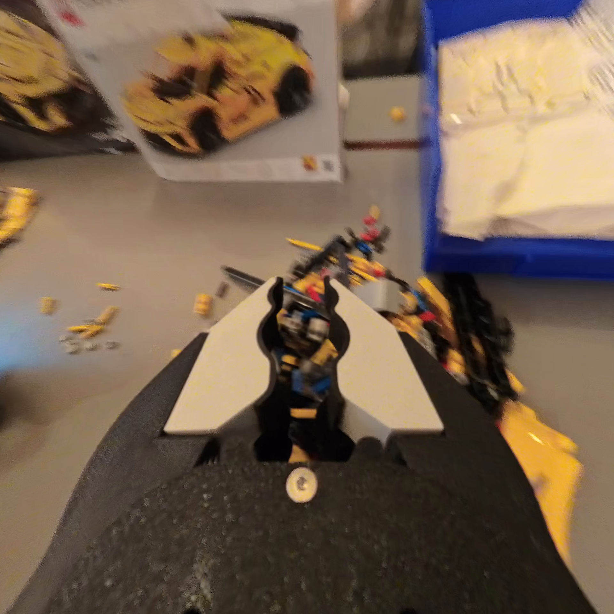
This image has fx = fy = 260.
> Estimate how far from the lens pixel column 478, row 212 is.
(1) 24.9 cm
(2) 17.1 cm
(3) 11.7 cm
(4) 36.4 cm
(2)
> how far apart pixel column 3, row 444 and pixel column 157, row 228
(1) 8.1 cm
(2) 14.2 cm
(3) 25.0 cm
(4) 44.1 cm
(3)
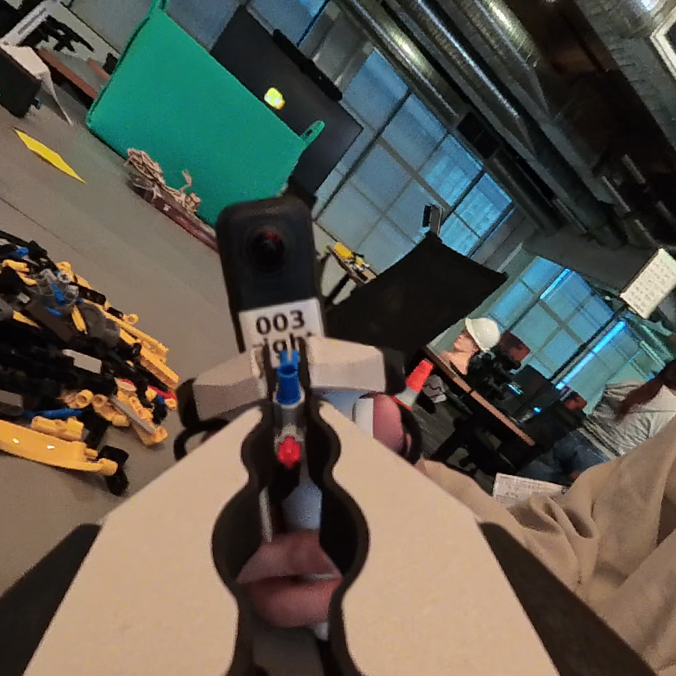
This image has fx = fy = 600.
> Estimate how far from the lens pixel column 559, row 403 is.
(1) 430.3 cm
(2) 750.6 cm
(1)
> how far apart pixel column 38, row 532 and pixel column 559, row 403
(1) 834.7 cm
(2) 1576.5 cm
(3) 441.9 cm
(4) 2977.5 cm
(3)
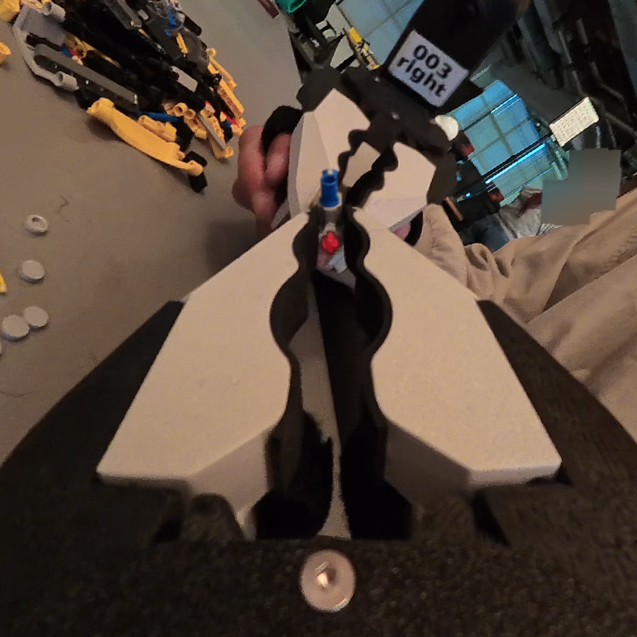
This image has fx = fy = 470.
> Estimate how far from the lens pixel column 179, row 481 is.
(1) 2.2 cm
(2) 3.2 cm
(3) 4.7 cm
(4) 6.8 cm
(4)
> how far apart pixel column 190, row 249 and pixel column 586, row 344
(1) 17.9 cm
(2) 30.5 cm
(2)
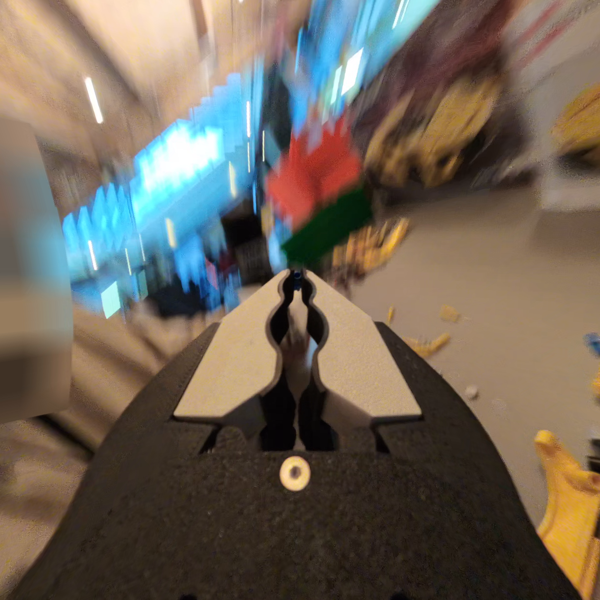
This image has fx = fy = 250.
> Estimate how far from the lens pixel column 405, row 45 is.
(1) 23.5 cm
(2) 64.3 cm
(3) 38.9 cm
(3)
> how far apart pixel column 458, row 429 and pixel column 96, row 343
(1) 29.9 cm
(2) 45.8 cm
(2)
